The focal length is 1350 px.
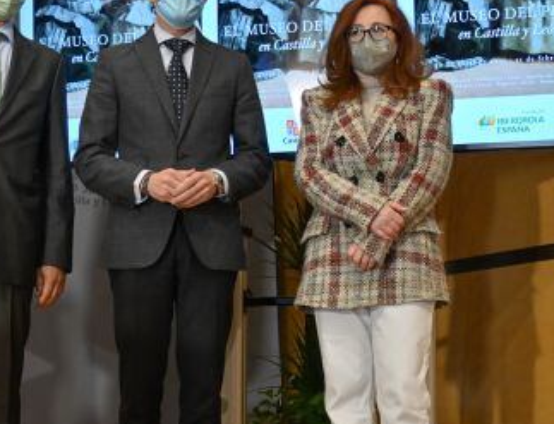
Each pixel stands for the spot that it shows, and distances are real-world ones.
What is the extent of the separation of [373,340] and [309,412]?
0.77 m

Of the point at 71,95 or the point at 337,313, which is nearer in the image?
the point at 337,313

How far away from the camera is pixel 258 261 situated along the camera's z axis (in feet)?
14.3

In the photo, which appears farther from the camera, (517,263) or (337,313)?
(517,263)

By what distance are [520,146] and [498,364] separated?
74 centimetres

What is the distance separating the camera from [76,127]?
374cm

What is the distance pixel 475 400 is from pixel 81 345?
123 centimetres

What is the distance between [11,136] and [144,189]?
1.39 ft

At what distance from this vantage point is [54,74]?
133 inches

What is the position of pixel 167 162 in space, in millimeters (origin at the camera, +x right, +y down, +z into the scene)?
(-255, -116, 3128)

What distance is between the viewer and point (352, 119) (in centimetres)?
313

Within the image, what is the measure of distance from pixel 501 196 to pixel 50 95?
4.32 ft

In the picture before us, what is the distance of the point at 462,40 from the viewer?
3.44 metres

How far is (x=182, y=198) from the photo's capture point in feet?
9.85

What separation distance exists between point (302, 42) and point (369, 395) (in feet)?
3.38

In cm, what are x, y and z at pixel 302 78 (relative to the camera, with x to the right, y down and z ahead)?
(7, -36, 360)

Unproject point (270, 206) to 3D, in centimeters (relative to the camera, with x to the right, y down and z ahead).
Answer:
(-2, -2, 432)

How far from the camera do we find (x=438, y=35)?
3.47 m

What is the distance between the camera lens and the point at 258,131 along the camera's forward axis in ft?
10.6

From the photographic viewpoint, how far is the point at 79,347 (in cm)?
419
